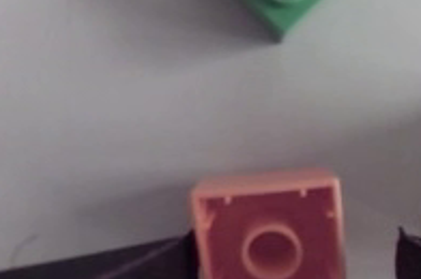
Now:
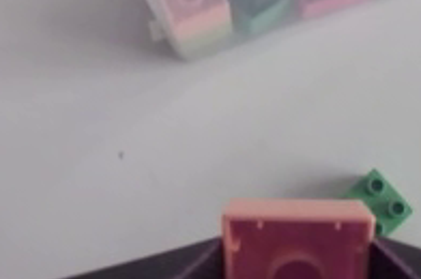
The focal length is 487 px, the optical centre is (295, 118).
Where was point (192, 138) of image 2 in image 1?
out of view
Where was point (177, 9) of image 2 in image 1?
out of view
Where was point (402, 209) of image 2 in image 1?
out of view
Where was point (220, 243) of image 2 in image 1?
on the gripper
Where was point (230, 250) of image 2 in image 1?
on the gripper
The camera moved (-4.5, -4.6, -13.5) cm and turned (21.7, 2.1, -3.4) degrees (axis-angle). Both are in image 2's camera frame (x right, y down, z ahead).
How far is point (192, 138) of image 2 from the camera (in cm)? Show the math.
Same point in image 1: out of view, so can't triangulate
Depth: about 26.7 cm
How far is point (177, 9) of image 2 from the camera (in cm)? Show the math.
Same point in image 1: out of view, so can't triangulate
Depth: about 21.6 cm
